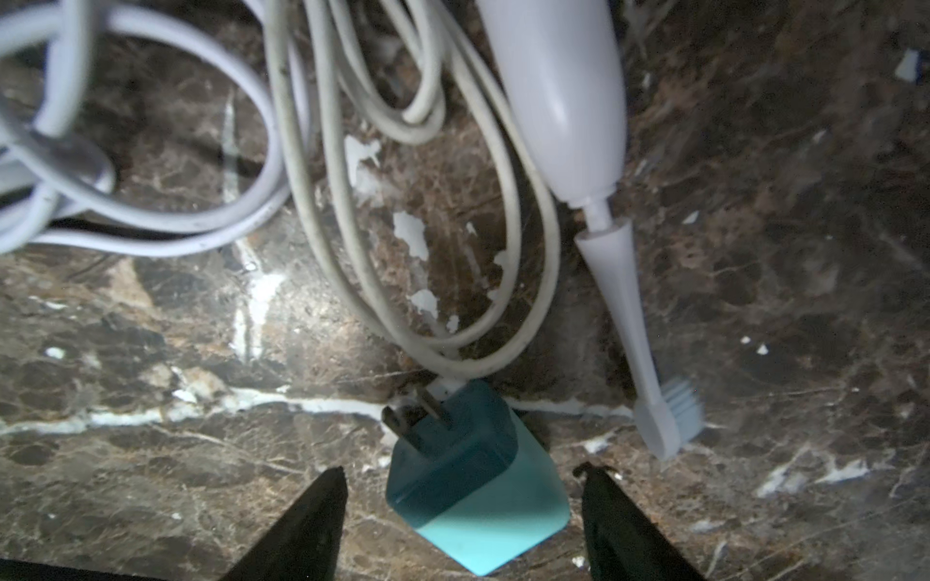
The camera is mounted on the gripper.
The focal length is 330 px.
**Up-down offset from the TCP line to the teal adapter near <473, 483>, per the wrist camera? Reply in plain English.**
Moving 0.4 centimetres up aligns it.

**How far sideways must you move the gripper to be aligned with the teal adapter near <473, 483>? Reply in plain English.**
Roughly 0.3 centimetres to the right.

